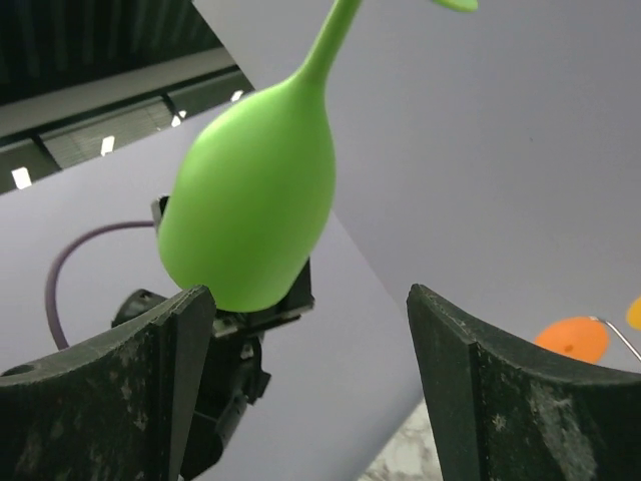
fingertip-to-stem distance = 87 millimeters
